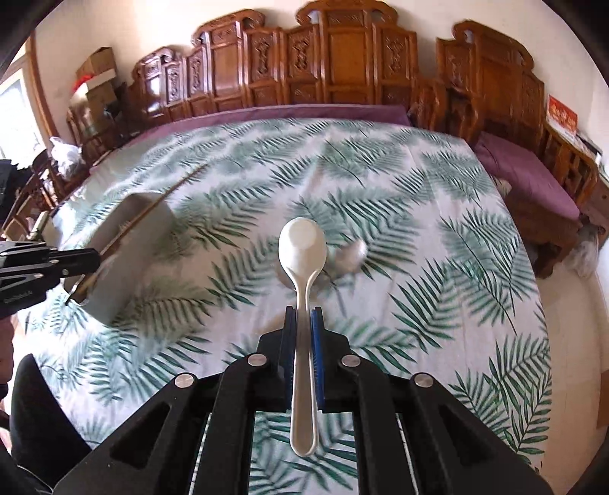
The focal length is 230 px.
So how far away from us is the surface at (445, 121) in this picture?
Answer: 506 millimetres
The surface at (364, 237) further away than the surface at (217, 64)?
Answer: no
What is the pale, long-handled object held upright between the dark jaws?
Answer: A spoon
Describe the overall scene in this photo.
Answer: A gripper holds a pale spoon upright above a table covered with a leaf-patterned cloth. Carved wooden seating with purple cushions stands behind the table. Another gripper reaches in from the left beside a grey container with a long stick-like object across it.
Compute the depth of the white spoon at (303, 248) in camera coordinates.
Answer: 146 millimetres
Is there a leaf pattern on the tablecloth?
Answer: Yes, the tablecloth is printed with green leaves.
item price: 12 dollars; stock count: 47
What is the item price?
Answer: The item price is 12 dollars.
